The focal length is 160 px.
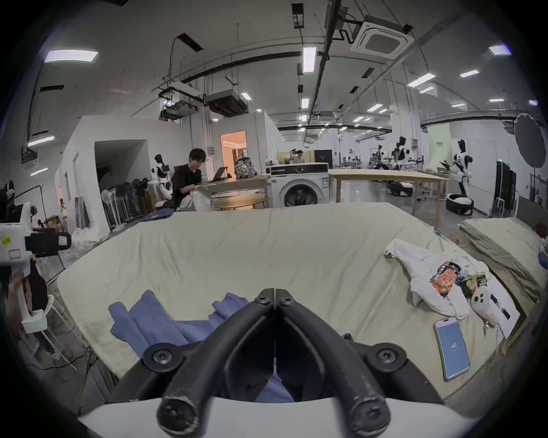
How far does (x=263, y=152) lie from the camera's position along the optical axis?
20.498 ft

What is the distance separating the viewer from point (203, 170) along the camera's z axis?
590.3cm

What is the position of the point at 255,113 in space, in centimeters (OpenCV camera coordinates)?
(-75.1, -435.2, 571.1)

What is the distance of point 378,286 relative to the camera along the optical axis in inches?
13.72

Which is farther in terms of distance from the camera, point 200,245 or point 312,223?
point 312,223

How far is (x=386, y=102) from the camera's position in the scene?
4.70 meters

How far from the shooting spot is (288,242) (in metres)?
0.64

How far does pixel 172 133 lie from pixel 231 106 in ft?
7.97

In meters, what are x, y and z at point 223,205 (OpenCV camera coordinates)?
(-0.639, -0.178, 1.983)

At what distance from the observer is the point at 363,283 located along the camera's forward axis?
0.37 metres

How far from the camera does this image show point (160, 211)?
1.19 m

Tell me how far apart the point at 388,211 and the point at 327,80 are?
9.01 meters

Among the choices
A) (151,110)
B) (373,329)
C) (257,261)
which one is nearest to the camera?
(373,329)

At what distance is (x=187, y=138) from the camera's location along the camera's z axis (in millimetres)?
5540

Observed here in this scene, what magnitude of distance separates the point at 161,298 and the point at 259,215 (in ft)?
2.44

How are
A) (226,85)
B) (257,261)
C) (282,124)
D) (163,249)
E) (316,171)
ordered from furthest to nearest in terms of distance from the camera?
(282,124), (226,85), (316,171), (163,249), (257,261)

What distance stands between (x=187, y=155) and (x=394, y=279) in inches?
278.97

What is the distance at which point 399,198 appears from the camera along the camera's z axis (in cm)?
337.3

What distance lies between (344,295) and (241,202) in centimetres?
177.3

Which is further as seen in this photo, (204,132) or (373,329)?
(204,132)

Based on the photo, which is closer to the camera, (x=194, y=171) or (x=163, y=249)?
(x=163, y=249)

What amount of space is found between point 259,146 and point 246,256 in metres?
6.41

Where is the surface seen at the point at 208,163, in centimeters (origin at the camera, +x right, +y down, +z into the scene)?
(-267.8, -227.3, 602.6)
